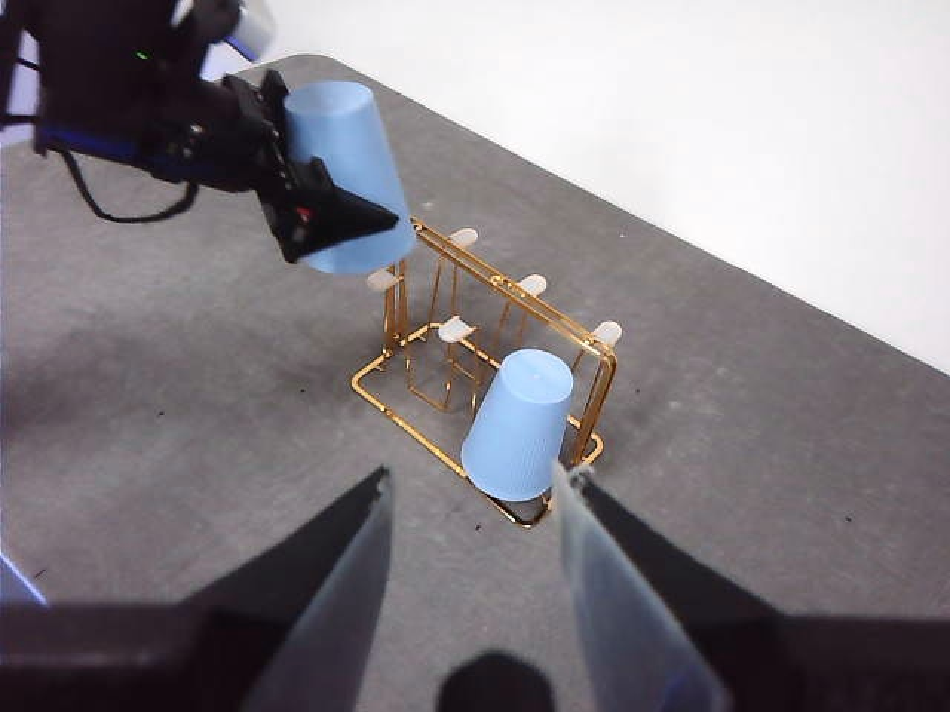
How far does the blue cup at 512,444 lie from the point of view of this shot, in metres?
About 0.498 m.

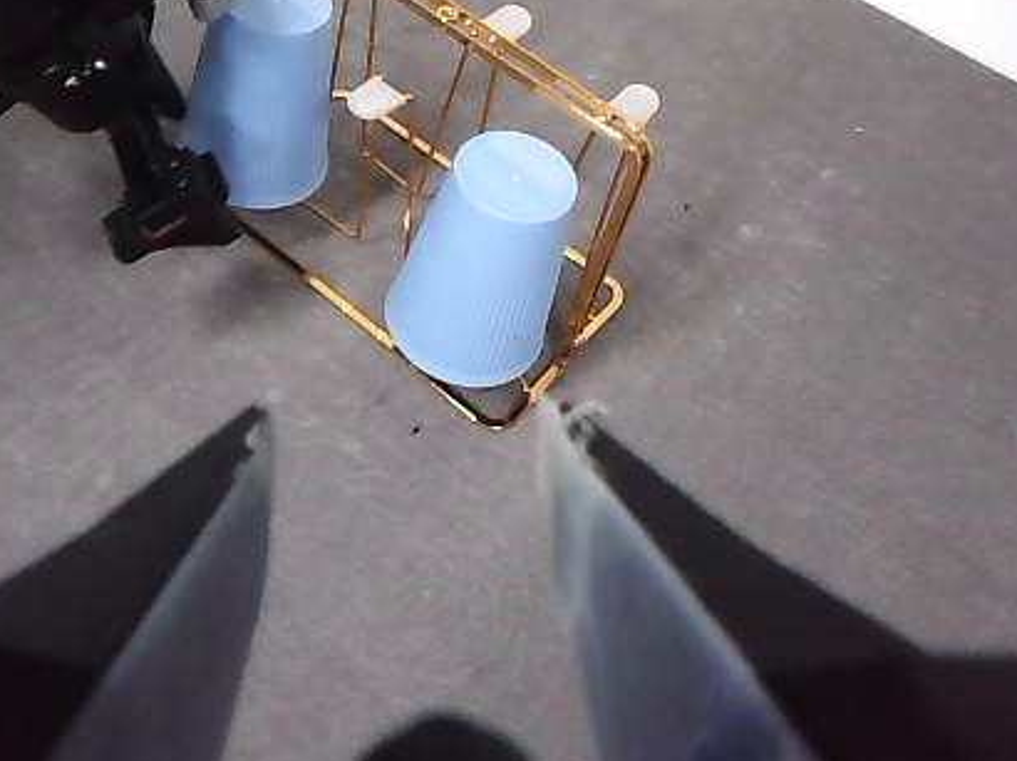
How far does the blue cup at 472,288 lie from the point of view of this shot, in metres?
About 0.493 m.

